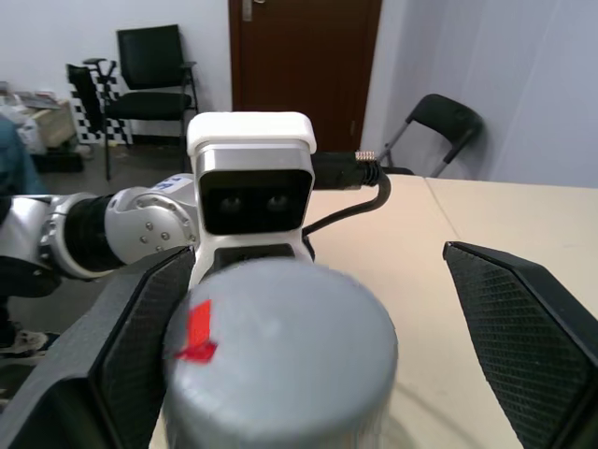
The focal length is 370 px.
Is the surface at 211,432 at less than 5.5 inches from the camera?
A) No
B) Yes
B

depth from camera for the surface at 268,152
A) 3 inches
B) 1 inch
C) 5 inches
D) 2 inches
C

Which one is more distant from the lens: the surface at 216,231 or the surface at 505,402?
A) the surface at 505,402
B) the surface at 216,231
B

